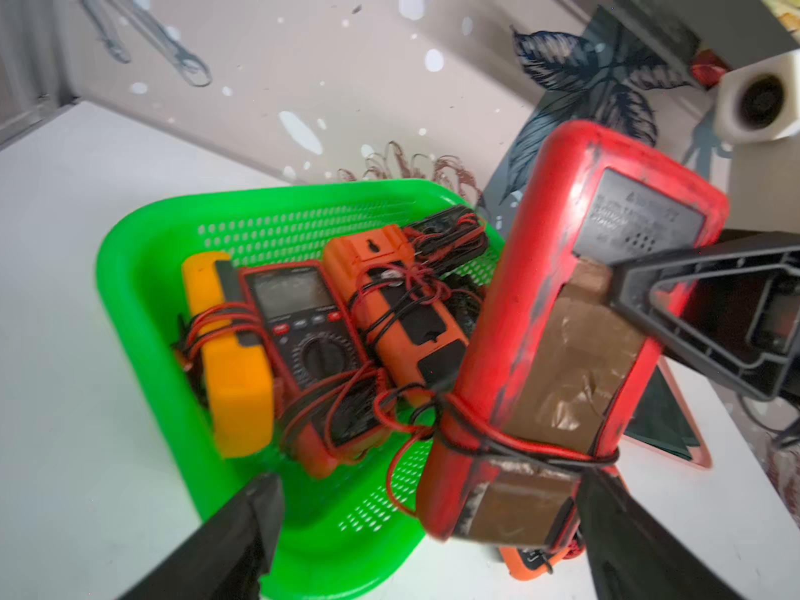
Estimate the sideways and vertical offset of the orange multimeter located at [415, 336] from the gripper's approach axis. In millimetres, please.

In the gripper's own frame, pointing the fingers straight at the orange multimeter located at [415, 336] calls for a shift of 13 mm left and 73 mm down.

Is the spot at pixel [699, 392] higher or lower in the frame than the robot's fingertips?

The spot at pixel [699, 392] is higher in the frame.

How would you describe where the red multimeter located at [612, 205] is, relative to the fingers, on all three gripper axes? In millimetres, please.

70 mm right, 58 mm up and 68 mm forward, relative to the hand.

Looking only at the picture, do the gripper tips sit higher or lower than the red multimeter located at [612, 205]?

The gripper tips are lower in the picture.

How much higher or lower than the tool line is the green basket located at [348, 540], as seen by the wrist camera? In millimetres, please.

117 mm down in the wrist view.

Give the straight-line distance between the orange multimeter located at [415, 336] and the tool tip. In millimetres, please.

That's about 193 mm.

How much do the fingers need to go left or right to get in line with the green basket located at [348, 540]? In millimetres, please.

It's 47 mm left.

